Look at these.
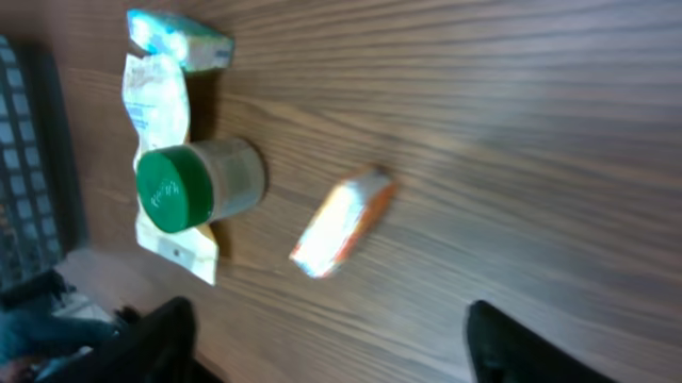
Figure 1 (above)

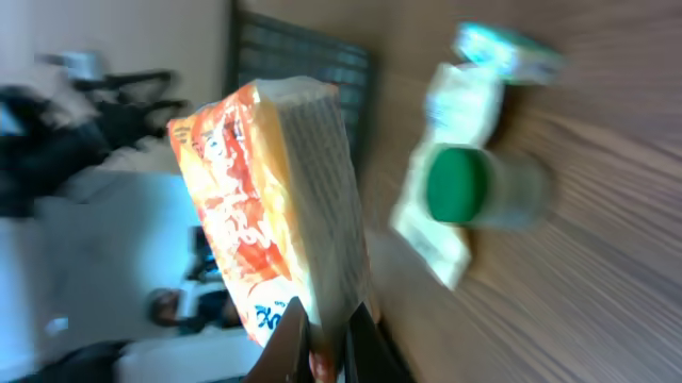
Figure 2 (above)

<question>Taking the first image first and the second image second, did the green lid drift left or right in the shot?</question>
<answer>Right</answer>
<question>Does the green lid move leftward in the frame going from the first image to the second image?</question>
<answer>No</answer>
